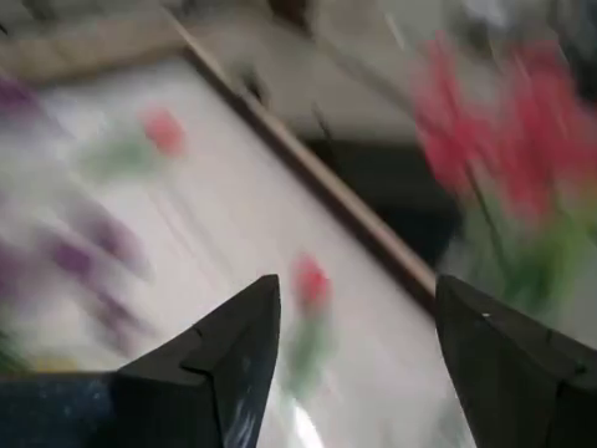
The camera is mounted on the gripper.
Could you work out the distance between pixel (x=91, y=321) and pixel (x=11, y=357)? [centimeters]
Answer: Approximately 7.1 centimeters
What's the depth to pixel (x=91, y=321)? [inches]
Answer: Approximately 16.4 inches
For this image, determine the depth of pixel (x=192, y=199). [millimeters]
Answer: Approximately 520 millimeters
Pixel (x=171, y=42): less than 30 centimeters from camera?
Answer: No
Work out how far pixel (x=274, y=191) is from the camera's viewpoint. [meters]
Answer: Approximately 0.534 meters
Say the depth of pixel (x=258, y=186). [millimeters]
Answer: Approximately 539 millimeters
